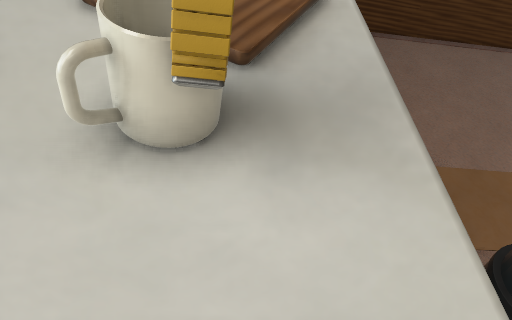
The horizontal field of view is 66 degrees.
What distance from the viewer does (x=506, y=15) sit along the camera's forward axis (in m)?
2.304

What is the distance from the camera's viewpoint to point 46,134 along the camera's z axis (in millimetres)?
302

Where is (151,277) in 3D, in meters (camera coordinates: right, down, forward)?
(-0.061, 0.069, 0.233)

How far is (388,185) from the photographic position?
1.033ft

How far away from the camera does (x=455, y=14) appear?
2.290m

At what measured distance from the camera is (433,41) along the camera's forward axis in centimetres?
238.0

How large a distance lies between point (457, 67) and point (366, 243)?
226.2cm

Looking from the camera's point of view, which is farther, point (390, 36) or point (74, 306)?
point (390, 36)

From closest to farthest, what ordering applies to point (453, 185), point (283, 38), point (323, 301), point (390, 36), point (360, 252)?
point (323, 301), point (360, 252), point (283, 38), point (453, 185), point (390, 36)

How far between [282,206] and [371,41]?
0.990ft

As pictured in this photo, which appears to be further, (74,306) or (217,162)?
(217,162)

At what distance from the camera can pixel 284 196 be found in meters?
0.291

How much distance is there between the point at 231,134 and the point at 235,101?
1.82 inches

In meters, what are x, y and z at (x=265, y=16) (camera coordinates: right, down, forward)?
(0.012, -0.178, 0.490)

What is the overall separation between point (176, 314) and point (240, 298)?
3.7 cm

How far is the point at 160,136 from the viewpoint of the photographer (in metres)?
0.296

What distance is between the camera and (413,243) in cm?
27.8

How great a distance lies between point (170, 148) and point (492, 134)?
6.125 ft

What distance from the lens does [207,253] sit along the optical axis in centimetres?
24.9

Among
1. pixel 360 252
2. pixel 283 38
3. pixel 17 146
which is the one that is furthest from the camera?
pixel 283 38

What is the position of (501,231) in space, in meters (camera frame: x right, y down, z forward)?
(0.850, 0.248, 1.370)

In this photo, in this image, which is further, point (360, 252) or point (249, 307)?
point (360, 252)

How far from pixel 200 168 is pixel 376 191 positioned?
0.137 m
